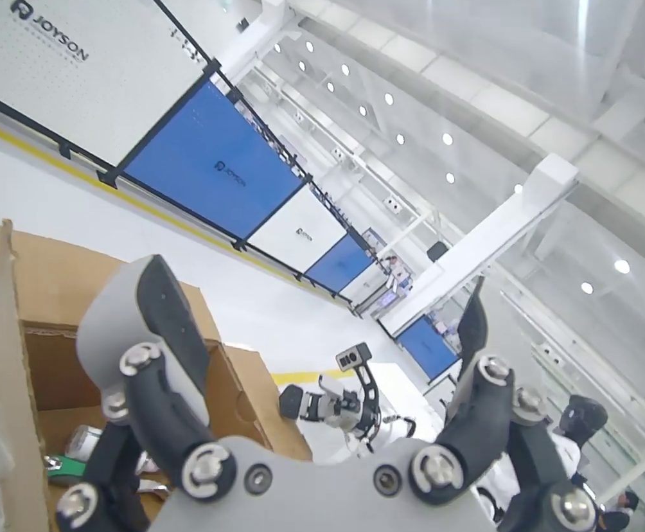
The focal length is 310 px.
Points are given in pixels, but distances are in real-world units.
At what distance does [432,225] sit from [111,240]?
255.56 inches

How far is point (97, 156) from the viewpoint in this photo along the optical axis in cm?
213.3

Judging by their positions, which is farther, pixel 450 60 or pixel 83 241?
pixel 450 60

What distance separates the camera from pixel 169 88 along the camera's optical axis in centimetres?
204.8

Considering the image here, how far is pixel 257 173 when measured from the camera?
2986 millimetres

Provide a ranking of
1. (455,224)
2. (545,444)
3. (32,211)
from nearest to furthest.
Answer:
(545,444), (32,211), (455,224)

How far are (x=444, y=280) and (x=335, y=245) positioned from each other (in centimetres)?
224.8

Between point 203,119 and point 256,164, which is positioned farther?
point 256,164

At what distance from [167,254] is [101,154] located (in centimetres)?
85.6

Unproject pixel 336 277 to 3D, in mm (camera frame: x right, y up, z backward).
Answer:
(249, -193, -5377)

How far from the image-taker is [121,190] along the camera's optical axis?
2342mm

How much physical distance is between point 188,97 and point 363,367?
7.749 ft

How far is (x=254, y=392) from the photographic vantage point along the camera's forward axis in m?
0.496

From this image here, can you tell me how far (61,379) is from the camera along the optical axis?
349mm

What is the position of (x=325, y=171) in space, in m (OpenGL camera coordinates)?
(0.080, 2.375, -7.667)

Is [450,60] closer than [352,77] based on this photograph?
Yes

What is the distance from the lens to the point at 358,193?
24.760 feet

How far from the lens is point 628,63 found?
3.462 m

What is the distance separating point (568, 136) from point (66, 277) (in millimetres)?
6050

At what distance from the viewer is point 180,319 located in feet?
0.333

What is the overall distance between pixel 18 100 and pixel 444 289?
5704 mm

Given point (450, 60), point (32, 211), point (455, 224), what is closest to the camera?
point (32, 211)

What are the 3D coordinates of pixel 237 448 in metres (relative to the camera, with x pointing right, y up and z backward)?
(-0.017, -0.037, -0.062)
